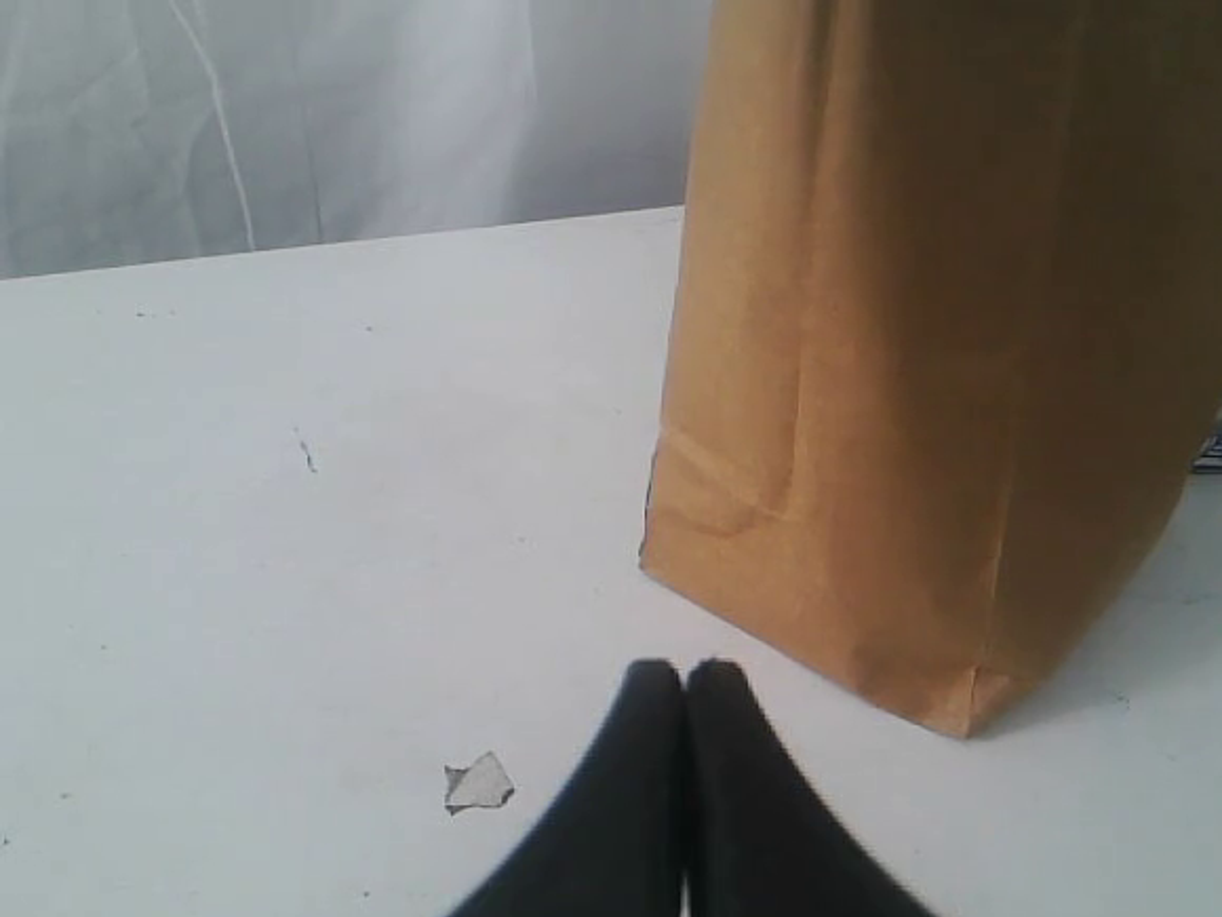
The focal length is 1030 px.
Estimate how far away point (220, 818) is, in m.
0.300
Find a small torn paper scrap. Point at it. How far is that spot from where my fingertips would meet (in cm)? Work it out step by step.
Where the fingertips would meet: pixel (684, 735), depth ≈ 12.0 cm
Small torn paper scrap: pixel (479, 785), depth ≈ 31.4 cm
Ahead = object depth - fingertip depth = 31.4 - 12.0 = 19.4 cm
Right of the fingertips ≈ -5.9 cm
Down from the fingertips ≈ 6.6 cm
Distance = √(ahead² + right² + down²) = √(19.4² + (-5.9)² + 6.6²) = 21.3 cm
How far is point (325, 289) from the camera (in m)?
0.623
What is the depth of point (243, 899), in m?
0.278
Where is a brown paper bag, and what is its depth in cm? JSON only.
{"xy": [984, 232], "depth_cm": 25.4}
